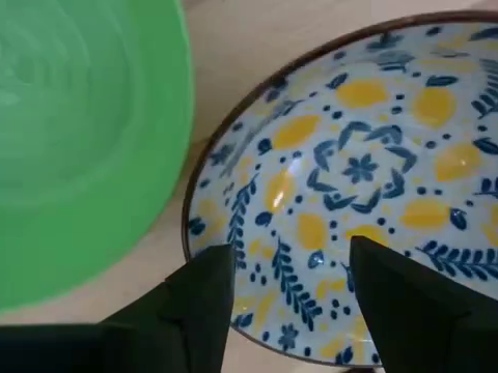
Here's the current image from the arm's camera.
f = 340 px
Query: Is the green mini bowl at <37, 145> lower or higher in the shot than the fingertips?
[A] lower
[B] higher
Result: [B] higher
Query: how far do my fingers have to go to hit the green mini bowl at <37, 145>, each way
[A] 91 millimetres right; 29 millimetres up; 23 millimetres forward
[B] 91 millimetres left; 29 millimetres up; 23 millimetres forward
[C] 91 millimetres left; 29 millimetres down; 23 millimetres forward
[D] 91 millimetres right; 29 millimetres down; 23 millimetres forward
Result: [B] 91 millimetres left; 29 millimetres up; 23 millimetres forward
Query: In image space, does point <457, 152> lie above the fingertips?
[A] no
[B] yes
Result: [B] yes
